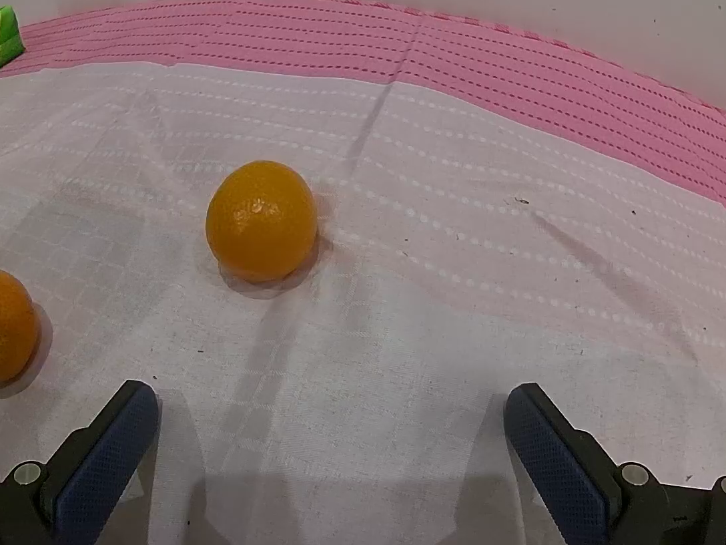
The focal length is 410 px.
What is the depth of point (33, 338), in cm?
11.1
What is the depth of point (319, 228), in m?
0.144
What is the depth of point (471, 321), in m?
0.124
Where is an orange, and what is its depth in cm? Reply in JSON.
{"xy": [260, 215], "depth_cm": 11.8}
